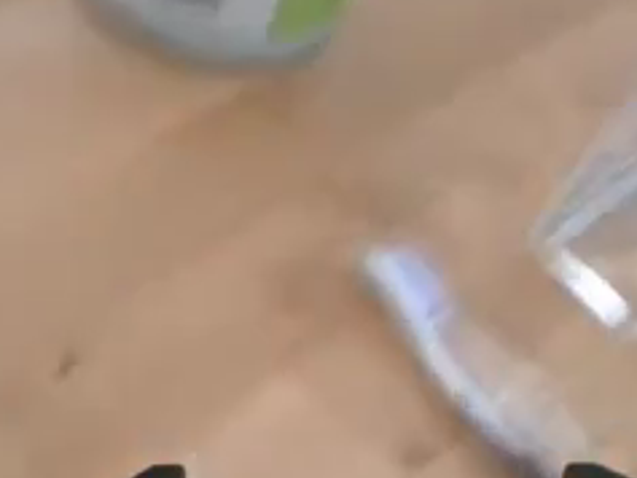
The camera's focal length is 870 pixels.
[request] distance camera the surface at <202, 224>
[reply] Approximately 27.3 cm.
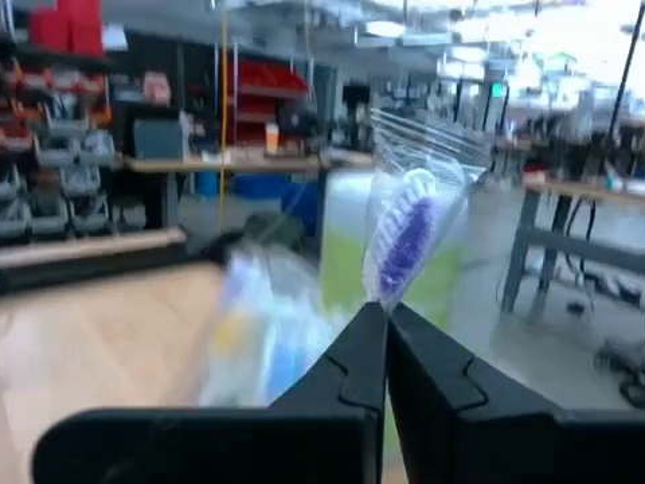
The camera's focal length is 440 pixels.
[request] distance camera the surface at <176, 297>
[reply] Approximately 59.7 cm.
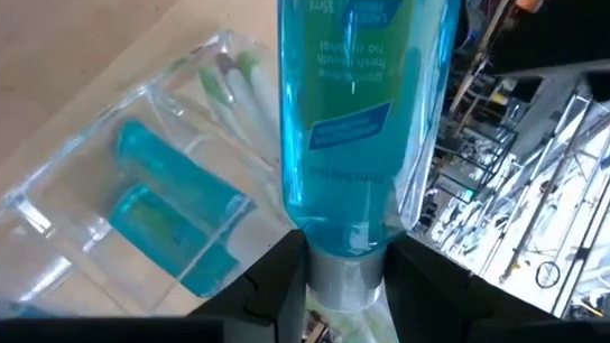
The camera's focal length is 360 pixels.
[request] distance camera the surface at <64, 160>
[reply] Approximately 15.0 cm.
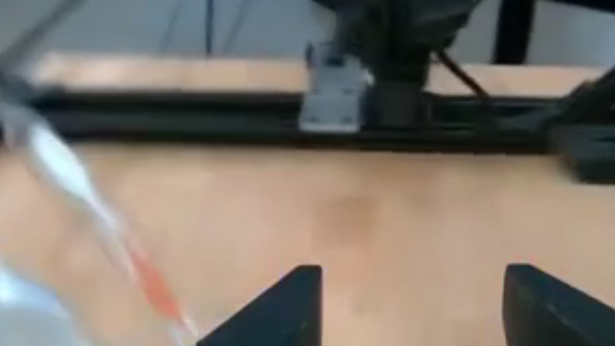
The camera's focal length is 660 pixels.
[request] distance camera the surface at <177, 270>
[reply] Approximately 45.7 cm.
